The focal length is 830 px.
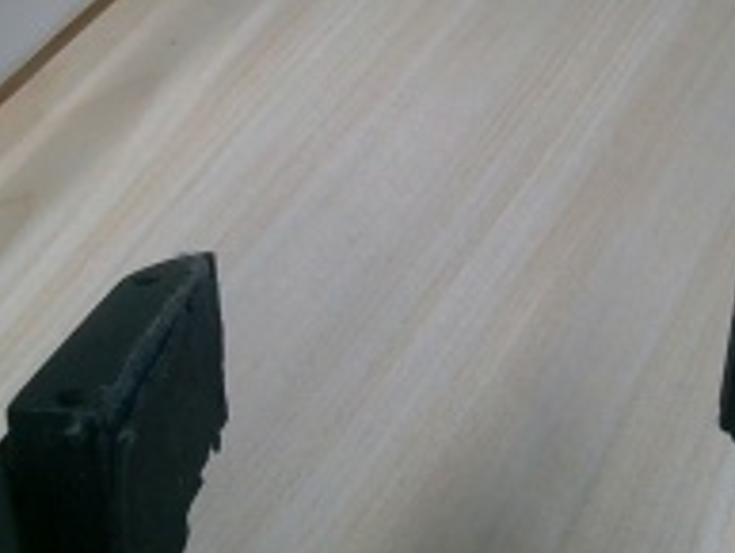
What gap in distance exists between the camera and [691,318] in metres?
0.166

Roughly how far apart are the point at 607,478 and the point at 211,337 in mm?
90

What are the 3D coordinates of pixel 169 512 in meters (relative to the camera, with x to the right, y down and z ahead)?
(-0.018, 0.022, 0.079)

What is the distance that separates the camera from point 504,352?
16.4cm

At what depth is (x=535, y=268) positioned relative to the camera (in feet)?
0.568

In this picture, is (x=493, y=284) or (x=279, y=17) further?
(x=279, y=17)

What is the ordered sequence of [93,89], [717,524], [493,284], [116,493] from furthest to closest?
1. [93,89]
2. [493,284]
3. [717,524]
4. [116,493]

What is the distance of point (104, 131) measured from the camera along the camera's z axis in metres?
0.194

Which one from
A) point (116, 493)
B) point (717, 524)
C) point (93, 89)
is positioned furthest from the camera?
point (93, 89)

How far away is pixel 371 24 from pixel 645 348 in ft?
0.349

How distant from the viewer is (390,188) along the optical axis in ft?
0.604

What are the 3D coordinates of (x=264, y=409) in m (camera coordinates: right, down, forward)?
(-0.019, 0.025, 0.159)

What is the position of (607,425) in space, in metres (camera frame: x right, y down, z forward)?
(0.046, 0.028, 0.156)

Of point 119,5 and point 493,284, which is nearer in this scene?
point 493,284

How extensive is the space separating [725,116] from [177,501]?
0.164m

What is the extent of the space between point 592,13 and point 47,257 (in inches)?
5.71

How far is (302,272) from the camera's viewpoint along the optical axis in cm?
17.4

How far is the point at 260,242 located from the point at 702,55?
12.0 cm

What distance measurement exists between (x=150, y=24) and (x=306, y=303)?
0.091 metres

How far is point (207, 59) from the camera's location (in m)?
0.205

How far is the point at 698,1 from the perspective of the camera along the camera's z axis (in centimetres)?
21.2

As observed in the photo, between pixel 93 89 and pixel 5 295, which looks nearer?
pixel 5 295

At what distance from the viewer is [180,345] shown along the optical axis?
0.082 m
